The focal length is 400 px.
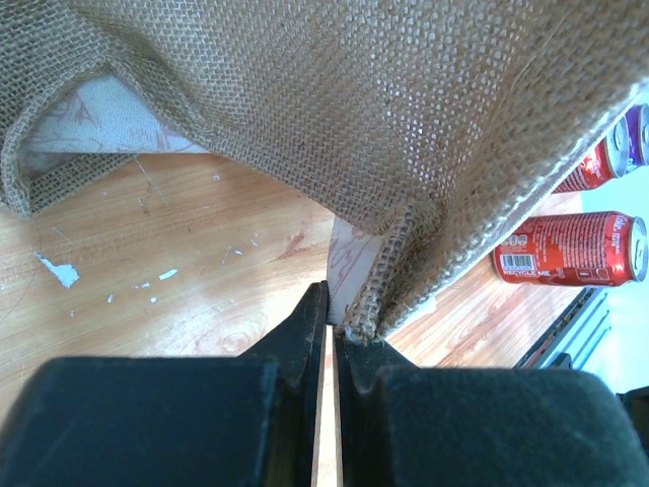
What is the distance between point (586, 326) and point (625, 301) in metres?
0.117

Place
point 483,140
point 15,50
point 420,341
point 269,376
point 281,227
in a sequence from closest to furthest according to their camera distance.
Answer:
point 269,376
point 483,140
point 15,50
point 281,227
point 420,341

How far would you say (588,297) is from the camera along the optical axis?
0.593 meters

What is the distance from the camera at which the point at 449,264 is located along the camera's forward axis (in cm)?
8.3

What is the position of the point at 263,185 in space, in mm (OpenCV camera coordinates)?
(-37, -34, 219)

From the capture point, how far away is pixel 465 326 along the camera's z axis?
35.6cm

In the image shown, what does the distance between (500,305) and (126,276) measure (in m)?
0.349

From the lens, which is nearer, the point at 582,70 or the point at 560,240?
the point at 582,70

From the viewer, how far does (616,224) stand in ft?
1.017

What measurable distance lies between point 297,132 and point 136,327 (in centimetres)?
11.6

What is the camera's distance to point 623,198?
58.4 centimetres

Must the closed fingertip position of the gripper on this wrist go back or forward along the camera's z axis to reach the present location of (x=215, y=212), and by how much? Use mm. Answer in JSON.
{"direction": "forward", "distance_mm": 52}

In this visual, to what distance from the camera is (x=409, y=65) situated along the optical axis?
9.2cm

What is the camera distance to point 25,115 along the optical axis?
0.458 ft

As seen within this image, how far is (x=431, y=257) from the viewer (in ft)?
0.300

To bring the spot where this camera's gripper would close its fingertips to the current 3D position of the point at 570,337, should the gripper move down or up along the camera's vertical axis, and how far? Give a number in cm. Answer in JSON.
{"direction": "down", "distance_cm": 10.4}

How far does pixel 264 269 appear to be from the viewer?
0.219 metres

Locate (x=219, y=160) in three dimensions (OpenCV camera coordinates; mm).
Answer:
(-57, -44, 202)

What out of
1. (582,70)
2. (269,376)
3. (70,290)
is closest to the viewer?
(269,376)

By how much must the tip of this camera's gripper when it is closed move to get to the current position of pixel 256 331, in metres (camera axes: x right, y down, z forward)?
(-0.040, 0.027, 0.066)

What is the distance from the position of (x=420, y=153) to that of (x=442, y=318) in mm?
254

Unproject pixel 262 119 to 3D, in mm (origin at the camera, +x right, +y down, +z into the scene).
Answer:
(-23, -42, 131)

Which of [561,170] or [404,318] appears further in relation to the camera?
[404,318]

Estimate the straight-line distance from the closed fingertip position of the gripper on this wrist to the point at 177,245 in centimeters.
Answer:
8.4

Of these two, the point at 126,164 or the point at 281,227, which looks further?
the point at 281,227

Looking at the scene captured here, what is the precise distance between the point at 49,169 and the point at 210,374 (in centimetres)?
16.1

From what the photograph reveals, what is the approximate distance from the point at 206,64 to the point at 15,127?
0.241 feet
